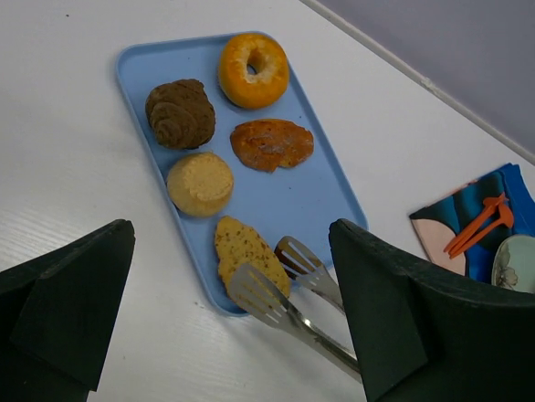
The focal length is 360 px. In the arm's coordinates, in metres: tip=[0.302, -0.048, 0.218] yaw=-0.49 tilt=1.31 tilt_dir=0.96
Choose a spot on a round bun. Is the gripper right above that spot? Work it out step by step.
Round bun: at (201, 182)
Going straight down, the gripper lands at: (146, 286)
Offset right in the image ≈ 0.035 m
Offset up in the image ≈ 0.091 m
Image right, in the arm's axes = (cos(yaw), sin(yaw)) = (cos(-0.49), sin(-0.49)) = (0.882, -0.471)
Image up, in the arm's axes = (-sin(yaw), cos(yaw)) = (0.471, 0.882)
Move = offset right × image right + offset up × image up = 0.035 × (0.882, -0.471) + 0.091 × (0.471, 0.882) = (0.074, 0.064) m
Target = tip + move = (0.302, -0.048) + (0.074, 0.064) = (0.376, 0.016) m
Distance to move = √(0.074² + 0.064²) = 0.098 m
Lined up (within 0.02 m)? 0.098 ≥ 0.02, so no
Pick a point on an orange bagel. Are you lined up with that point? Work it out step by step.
Orange bagel: at (252, 91)
Going straight down, the gripper lands at: (146, 286)
Offset right in the image ≈ 0.089 m
Offset up in the image ≈ 0.209 m
Image right, in the arm's axes = (cos(yaw), sin(yaw)) = (cos(-0.49), sin(-0.49)) = (0.882, -0.471)
Image up, in the arm's axes = (-sin(yaw), cos(yaw)) = (0.471, 0.882)
Move = offset right × image right + offset up × image up = 0.089 × (0.882, -0.471) + 0.209 × (0.471, 0.882) = (0.177, 0.142) m
Target = tip + move = (0.302, -0.048) + (0.177, 0.142) = (0.479, 0.094) m
Distance to move = √(0.177² + 0.142²) = 0.227 m
Lined up (within 0.02 m)? 0.227 ≥ 0.02, so no
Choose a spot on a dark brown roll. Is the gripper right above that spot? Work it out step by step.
Dark brown roll: at (179, 109)
Going straight down, the gripper lands at: (146, 286)
Offset right in the image ≈ 0.004 m
Offset up in the image ≈ 0.148 m
Image right, in the arm's axes = (cos(yaw), sin(yaw)) = (cos(-0.49), sin(-0.49)) = (0.882, -0.471)
Image up, in the arm's axes = (-sin(yaw), cos(yaw)) = (0.471, 0.882)
Move = offset right × image right + offset up × image up = 0.004 × (0.882, -0.471) + 0.148 × (0.471, 0.882) = (0.073, 0.129) m
Target = tip + move = (0.302, -0.048) + (0.073, 0.129) = (0.375, 0.081) m
Distance to move = √(0.073² + 0.129²) = 0.148 m
Lined up (within 0.02 m)? 0.148 ≥ 0.02, so no
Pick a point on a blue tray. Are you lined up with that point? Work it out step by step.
Blue tray: at (296, 201)
Going straight down, the gripper lands at: (146, 286)
Offset right in the image ≈ 0.160 m
Offset up in the image ≈ 0.102 m
Image right, in the arm's axes = (cos(yaw), sin(yaw)) = (cos(-0.49), sin(-0.49)) = (0.882, -0.471)
Image up, in the arm's axes = (-sin(yaw), cos(yaw)) = (0.471, 0.882)
Move = offset right × image right + offset up × image up = 0.160 × (0.882, -0.471) + 0.102 × (0.471, 0.882) = (0.189, 0.015) m
Target = tip + move = (0.302, -0.048) + (0.189, 0.015) = (0.491, -0.033) m
Distance to move = √(0.189² + 0.015²) = 0.190 m
Lined up (within 0.02 m)? 0.190 ≥ 0.02, so no
